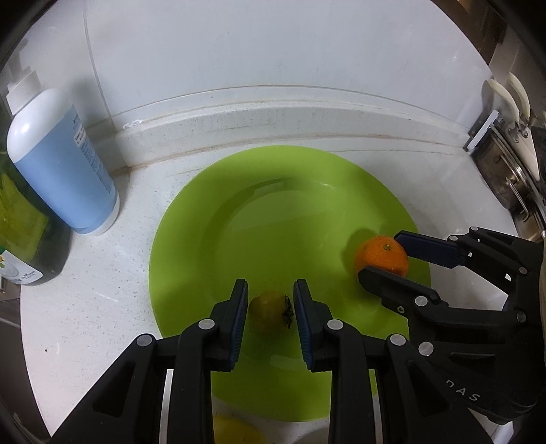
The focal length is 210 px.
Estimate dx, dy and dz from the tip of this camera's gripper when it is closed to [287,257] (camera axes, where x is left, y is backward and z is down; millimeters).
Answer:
(-12, -23, -16)

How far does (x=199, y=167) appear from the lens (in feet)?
0.637

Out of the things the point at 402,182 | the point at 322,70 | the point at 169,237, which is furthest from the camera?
the point at 402,182

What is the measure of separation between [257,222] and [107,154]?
17.4cm

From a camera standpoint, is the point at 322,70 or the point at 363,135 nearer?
the point at 322,70

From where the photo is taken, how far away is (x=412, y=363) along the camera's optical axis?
0.166 feet

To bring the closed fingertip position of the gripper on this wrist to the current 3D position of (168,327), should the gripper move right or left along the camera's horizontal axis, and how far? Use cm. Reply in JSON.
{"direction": "left", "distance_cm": 6.1}

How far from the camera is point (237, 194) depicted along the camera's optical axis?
0.545 feet

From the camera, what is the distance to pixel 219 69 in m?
0.145

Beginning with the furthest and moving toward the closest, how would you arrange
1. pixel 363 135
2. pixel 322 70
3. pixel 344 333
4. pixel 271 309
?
pixel 363 135
pixel 322 70
pixel 271 309
pixel 344 333

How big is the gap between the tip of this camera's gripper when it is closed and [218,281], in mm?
36

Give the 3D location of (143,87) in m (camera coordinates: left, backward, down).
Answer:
(0.114, -0.129, -0.130)

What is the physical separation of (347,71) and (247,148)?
0.148 meters

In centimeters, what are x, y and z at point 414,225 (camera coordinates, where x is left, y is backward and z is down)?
(-13.4, -16.3, -0.6)

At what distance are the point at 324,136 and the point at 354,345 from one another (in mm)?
240

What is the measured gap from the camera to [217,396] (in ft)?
0.296

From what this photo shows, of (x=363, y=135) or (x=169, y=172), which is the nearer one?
(x=169, y=172)

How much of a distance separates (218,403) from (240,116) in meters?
0.244

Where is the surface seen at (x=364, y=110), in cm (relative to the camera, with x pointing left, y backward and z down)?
(-11.9, -21.5, -15.4)

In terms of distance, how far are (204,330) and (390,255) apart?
0.383 feet

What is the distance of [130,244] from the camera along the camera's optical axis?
0.148 m

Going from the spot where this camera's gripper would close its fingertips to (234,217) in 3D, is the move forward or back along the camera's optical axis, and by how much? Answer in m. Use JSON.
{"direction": "forward", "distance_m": 0.031}

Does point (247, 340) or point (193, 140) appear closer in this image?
point (247, 340)

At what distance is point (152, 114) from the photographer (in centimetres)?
15.6

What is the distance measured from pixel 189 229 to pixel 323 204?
0.113 m

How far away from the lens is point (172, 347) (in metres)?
0.068

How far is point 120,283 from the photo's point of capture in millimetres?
132
